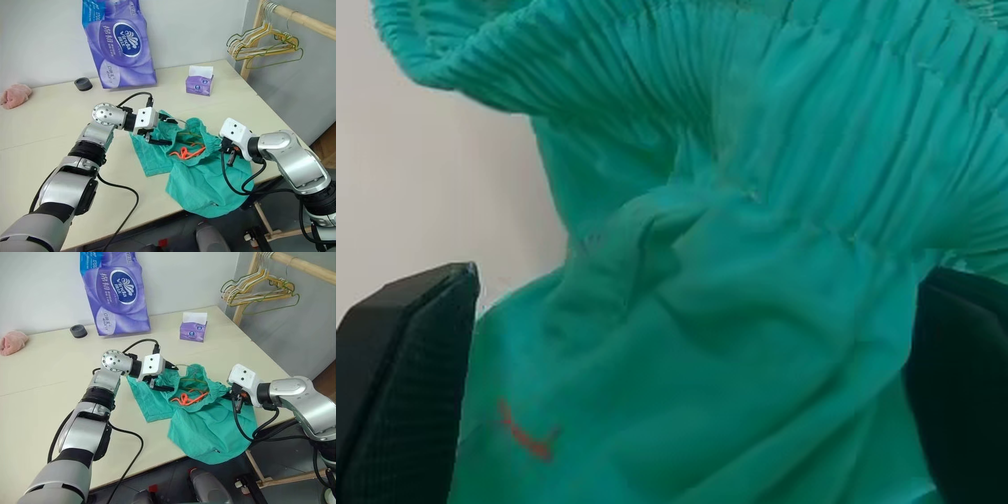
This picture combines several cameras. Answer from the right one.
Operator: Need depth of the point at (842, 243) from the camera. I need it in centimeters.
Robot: Estimated at 8.1cm.
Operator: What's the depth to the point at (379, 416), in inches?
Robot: I'd say 2.6in.
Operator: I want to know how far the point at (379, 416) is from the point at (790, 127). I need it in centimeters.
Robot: It comes to 5.1cm.
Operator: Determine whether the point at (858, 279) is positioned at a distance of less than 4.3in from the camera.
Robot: yes
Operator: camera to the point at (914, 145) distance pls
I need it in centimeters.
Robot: The point at (914, 145) sits about 7.8cm away.
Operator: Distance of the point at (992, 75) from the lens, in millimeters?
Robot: About 78mm from the camera.
